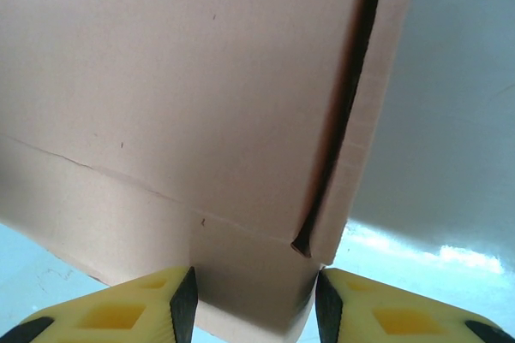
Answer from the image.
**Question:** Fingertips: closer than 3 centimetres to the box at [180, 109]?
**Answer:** No

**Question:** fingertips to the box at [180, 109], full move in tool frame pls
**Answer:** Left by 1.9 centimetres, up by 4.7 centimetres, forward by 0.9 centimetres

